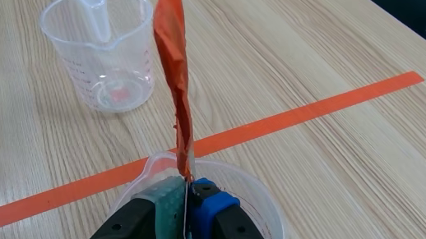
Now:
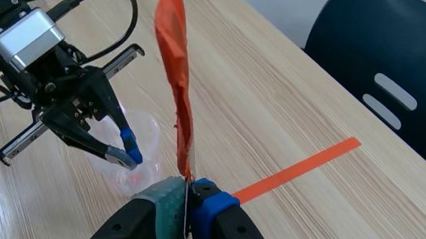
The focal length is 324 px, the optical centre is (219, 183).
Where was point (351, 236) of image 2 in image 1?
[418, 187]
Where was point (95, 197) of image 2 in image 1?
[60, 113]
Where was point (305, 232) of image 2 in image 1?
[351, 177]
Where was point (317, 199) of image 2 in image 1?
[368, 138]
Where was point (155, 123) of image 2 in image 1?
[148, 5]
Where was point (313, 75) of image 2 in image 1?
[358, 5]
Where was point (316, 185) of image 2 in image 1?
[365, 121]
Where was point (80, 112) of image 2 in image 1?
out of view
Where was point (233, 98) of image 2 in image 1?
[256, 21]
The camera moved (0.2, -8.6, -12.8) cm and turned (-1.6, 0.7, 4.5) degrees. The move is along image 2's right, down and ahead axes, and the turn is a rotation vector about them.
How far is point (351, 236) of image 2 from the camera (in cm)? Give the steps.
In image 1: (418, 187)
Lens distortion: small
Corrected for the turn = (418, 187) rotated by (1.6, -0.7, -4.5) degrees = (412, 163)
Disparity in y = 163 - 236 = -73 px
Pixels from centre = 163 - 183 = -20 px
Depth = (focal length * move down - pixels from centre * move ahead) / disparity = (324 * (-8.6) - (-20) * (-12.8)) / (-73) = (-2786.4 - 256) / (-73) = -3042.4 / (-73) = 41.7 cm
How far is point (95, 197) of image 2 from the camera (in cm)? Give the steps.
In image 1: (60, 113)
Lens distortion: small
Corrected for the turn = (60, 113) rotated by (1.6, -0.7, -4.5) degrees = (49, 116)
Disparity in y = 116 - 197 = -81 px
Pixels from centre = 116 - 183 = -67 px
Depth = (focal length * move down - pixels from centre * move ahead) / disparity = (324 * (-8.6) - (-67) * (-12.8)) / (-81) = (-2786.4 - 857.6) / (-81) = -3644 / (-81) = 45.0 cm
